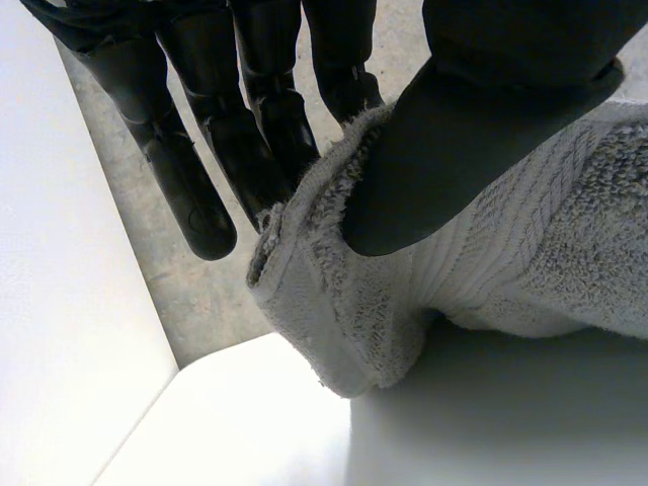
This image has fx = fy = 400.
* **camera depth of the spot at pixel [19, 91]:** 0.431 meters
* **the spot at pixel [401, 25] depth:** 0.580 meters
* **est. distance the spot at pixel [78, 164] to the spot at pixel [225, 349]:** 0.324 meters
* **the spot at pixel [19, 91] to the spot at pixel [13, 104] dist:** 0.027 meters
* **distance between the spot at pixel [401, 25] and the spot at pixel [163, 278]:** 0.515 meters
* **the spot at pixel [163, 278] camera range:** 0.593 meters
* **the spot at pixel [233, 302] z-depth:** 0.603 meters
